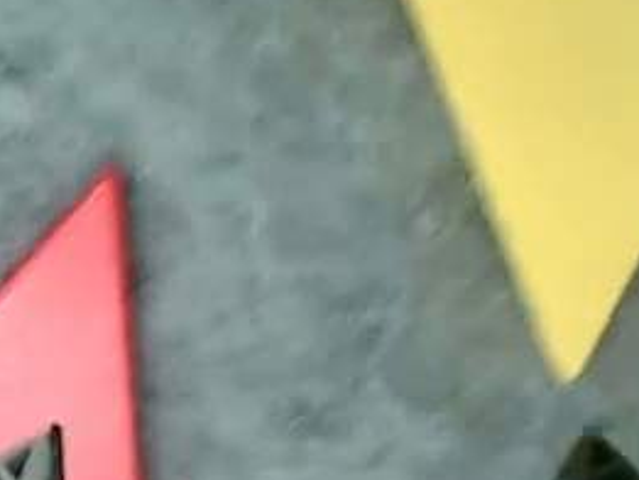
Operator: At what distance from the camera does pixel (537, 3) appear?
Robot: 17.7 cm
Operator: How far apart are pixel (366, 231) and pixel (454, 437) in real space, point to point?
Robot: 4.4 cm
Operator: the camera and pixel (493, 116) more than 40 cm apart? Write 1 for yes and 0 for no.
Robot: 0
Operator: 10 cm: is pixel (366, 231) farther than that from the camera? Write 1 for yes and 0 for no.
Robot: 1
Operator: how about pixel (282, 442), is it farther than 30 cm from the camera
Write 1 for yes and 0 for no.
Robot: 0
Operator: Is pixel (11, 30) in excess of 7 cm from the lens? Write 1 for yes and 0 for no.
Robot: 1
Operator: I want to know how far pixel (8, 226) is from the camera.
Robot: 17.8 cm
